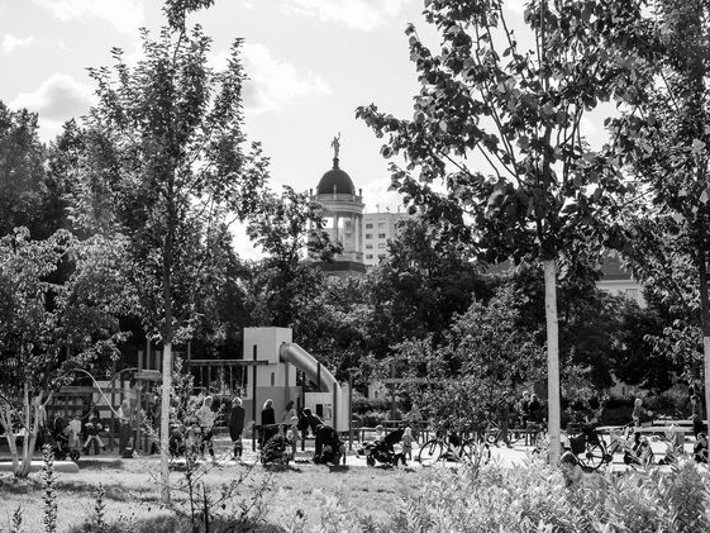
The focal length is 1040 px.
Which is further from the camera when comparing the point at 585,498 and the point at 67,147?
the point at 67,147

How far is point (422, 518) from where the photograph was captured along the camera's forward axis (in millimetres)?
4764

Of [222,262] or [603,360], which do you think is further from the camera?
[603,360]

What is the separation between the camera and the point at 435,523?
4389mm

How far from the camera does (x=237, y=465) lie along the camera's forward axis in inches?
831

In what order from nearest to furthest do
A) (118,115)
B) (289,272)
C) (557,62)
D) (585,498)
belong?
(585,498), (557,62), (118,115), (289,272)

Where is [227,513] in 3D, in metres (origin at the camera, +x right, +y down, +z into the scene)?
(-1.61, 3.11, 13.02)

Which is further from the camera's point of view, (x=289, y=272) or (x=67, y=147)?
(x=289, y=272)

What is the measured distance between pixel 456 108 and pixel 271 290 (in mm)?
44721

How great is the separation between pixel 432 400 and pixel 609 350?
47.7m

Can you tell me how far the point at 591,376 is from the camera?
60.3 m

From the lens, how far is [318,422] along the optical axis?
25.6 meters

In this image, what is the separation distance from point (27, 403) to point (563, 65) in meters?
11.9

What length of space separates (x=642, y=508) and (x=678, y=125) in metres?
13.9

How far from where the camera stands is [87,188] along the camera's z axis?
601 inches

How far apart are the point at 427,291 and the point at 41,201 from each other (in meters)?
25.9

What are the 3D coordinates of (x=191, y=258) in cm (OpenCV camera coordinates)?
(-248, -11, 1572)

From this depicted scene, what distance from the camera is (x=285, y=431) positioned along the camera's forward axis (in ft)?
93.9

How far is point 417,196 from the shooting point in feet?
39.8

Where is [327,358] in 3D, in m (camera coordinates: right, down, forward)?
(-1.57, 5.23, 58.51)

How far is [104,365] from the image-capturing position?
31263 mm

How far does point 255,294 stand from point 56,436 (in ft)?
131

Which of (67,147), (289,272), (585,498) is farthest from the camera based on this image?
(289,272)
